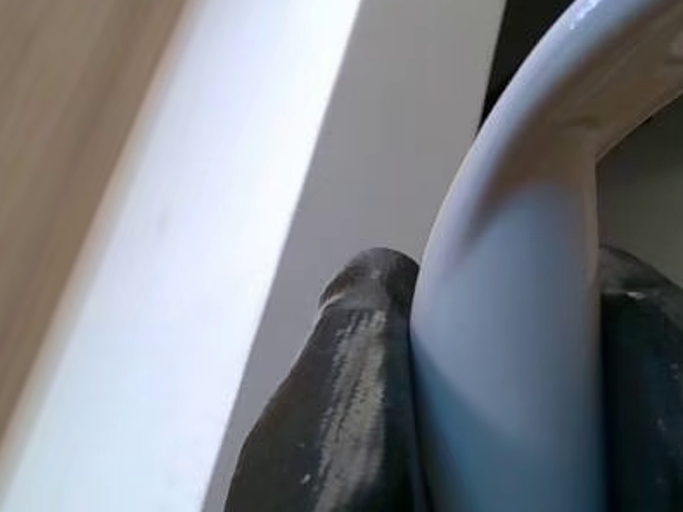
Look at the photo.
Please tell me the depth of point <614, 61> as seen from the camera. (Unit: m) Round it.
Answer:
0.06 meters.
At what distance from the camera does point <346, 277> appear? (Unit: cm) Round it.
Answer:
8 centimeters.
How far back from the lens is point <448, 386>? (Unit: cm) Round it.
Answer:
7 centimeters.
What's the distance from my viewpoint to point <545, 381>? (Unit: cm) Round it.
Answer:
7 centimeters.
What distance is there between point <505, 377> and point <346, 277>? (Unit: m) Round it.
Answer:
0.02 meters.
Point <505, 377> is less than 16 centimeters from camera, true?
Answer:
Yes.
